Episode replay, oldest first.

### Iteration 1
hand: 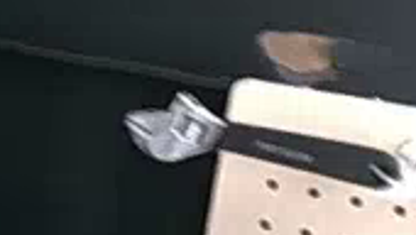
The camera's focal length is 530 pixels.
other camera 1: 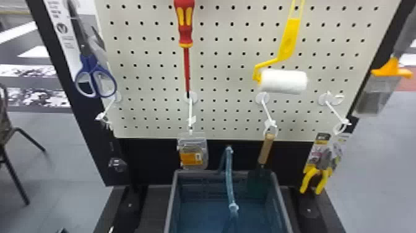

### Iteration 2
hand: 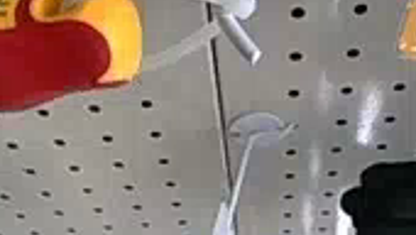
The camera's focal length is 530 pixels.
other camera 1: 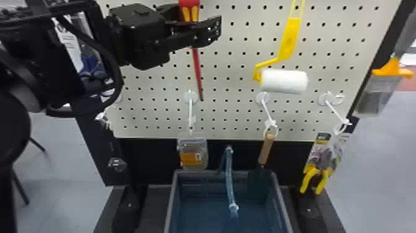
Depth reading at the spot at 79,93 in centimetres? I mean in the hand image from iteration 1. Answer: about 44.2 cm
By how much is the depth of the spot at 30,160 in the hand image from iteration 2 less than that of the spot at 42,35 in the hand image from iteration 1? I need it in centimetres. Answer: 11.2 cm
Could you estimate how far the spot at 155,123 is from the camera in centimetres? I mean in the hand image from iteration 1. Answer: about 29.6 cm
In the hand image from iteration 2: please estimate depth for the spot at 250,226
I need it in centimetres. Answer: about 42.5 cm
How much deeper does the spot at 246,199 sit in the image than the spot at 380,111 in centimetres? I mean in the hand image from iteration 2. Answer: about 8.1 cm
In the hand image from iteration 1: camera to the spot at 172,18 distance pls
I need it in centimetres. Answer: about 42.4 cm
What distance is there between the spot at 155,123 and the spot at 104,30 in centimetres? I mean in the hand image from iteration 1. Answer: about 17.0 cm
